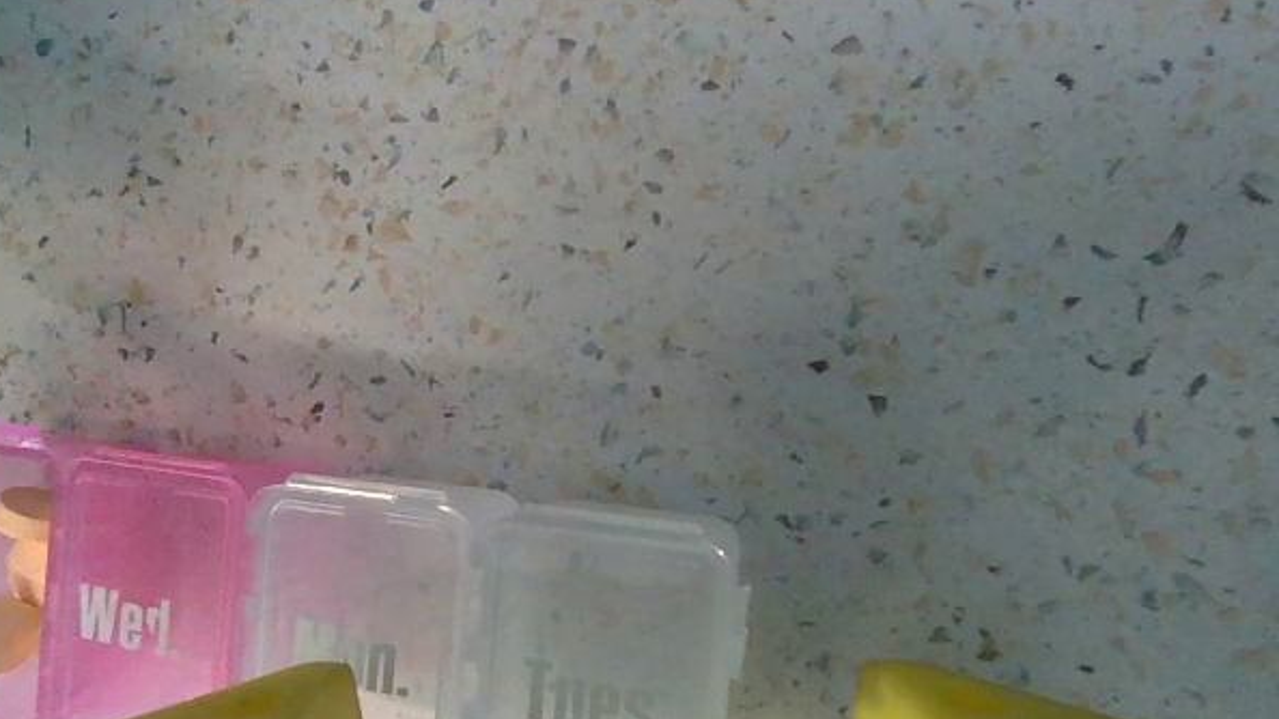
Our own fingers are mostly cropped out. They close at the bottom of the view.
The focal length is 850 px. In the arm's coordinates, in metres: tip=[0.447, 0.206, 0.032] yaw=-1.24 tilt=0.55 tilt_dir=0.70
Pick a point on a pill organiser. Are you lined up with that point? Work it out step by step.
Pill organiser: pixel (543, 653)
Spot straight below the gripper: (605, 704)
Error right in the picture: about -0.008 m
Error up in the picture: about 0.006 m
Picture right, in the arm's axes = (cos(yaw), sin(yaw)) = (cos(-1.24), sin(-1.24)) = (0.325, -0.946)
Picture up, in the arm's axes = (-sin(yaw), cos(yaw)) = (0.946, 0.325)
Move = error right * picture right + error up * picture up = -0.008 * (0.325, -0.946) + 0.006 * (0.946, 0.325) = (0.003, 0.010) m
New position = tip + move = (0.447, 0.206) + (0.003, 0.010) = (0.450, 0.216) m
Distance to move = sqrt(0.003^2 + 0.010^2) = 0.010 m
Lined up (within 0.02 m)? 0.010 < 0.02, so yes
